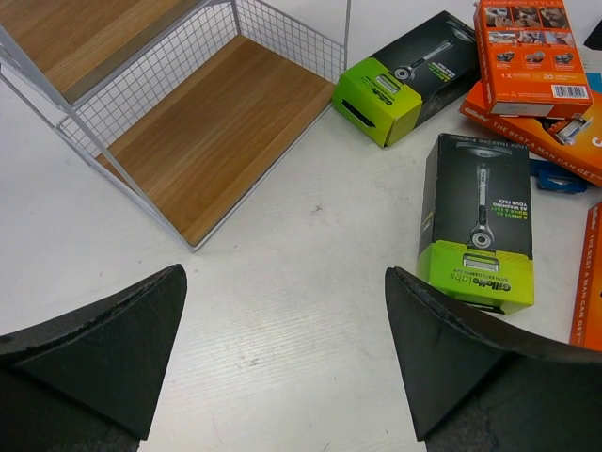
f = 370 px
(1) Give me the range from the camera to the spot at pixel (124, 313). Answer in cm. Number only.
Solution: 9.8
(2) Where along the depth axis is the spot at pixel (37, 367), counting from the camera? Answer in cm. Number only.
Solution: 6.6
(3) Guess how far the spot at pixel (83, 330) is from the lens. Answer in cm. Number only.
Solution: 8.2
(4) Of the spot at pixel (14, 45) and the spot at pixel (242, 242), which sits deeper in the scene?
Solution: spot at pixel (242, 242)
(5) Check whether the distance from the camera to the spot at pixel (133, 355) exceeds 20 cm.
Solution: No
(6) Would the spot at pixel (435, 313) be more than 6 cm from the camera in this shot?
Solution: Yes
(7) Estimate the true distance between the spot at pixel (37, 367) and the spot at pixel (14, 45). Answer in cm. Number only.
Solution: 18.7
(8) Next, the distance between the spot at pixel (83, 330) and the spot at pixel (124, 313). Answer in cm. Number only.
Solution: 1.6
